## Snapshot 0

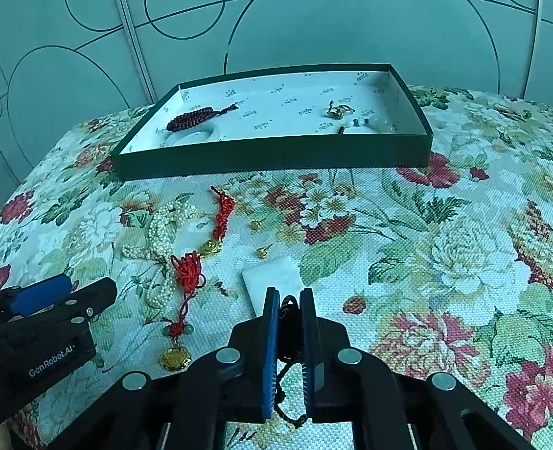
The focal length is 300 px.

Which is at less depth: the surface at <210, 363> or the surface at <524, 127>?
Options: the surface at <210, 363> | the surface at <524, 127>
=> the surface at <210, 363>
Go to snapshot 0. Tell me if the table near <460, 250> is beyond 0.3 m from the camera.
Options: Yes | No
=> No
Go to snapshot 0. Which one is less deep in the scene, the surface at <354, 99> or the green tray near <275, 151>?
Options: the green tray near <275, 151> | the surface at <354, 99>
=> the green tray near <275, 151>
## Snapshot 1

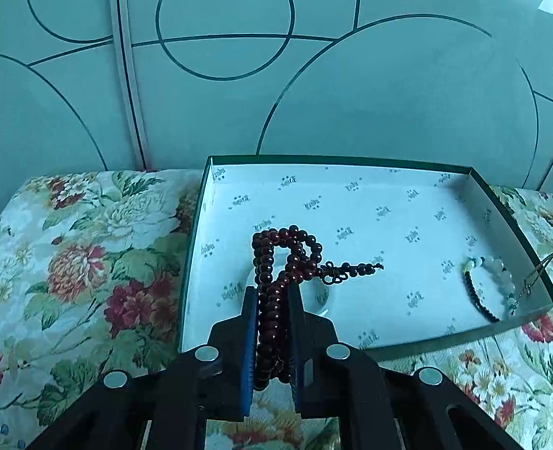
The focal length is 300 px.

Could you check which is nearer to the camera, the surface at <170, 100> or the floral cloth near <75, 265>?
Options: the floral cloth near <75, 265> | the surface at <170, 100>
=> the floral cloth near <75, 265>
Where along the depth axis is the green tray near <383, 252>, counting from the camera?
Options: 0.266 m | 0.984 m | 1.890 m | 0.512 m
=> 0.266 m
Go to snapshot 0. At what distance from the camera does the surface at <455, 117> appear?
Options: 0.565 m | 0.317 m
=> 0.317 m
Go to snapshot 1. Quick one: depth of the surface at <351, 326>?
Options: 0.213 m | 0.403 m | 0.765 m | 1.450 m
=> 0.213 m
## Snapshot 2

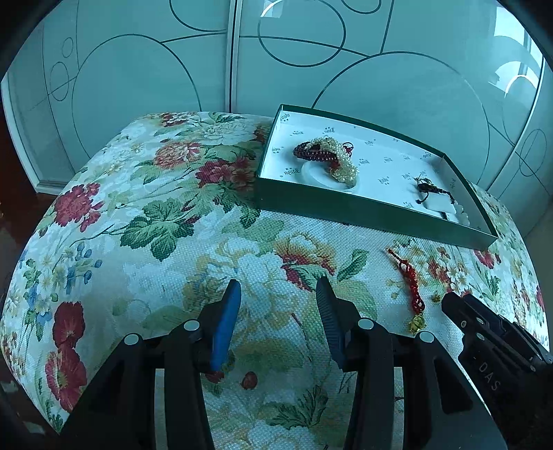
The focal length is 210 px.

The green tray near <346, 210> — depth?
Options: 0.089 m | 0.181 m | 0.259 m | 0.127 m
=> 0.181 m
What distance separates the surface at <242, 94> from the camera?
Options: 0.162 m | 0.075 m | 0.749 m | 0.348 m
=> 0.348 m
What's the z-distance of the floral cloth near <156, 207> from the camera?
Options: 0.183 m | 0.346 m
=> 0.183 m
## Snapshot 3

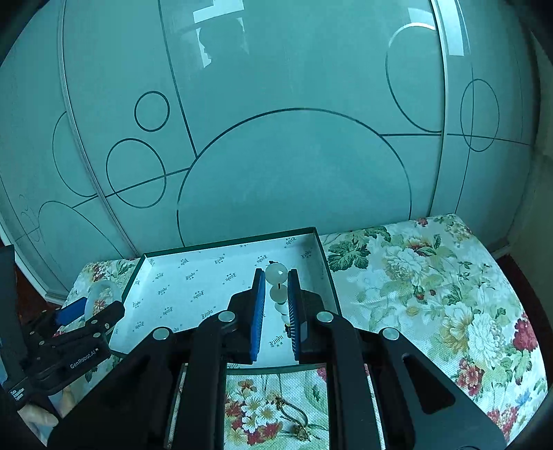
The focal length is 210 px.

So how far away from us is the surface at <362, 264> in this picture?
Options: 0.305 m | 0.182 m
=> 0.305 m
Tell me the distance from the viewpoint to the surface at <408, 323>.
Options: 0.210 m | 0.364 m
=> 0.210 m
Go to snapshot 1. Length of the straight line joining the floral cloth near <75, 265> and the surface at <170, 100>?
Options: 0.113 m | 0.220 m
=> 0.220 m
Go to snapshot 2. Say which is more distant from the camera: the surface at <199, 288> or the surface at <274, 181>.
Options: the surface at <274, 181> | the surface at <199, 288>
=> the surface at <274, 181>
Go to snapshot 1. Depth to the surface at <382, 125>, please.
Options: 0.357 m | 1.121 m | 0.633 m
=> 0.357 m
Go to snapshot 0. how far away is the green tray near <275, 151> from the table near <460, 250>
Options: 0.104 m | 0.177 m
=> 0.177 m
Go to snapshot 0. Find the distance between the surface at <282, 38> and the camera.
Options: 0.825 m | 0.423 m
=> 0.423 m
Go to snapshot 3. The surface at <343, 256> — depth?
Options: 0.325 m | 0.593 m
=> 0.325 m
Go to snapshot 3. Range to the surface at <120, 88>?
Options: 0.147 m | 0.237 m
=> 0.237 m
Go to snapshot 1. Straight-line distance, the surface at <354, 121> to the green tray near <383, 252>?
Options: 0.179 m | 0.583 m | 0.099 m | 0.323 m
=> 0.179 m
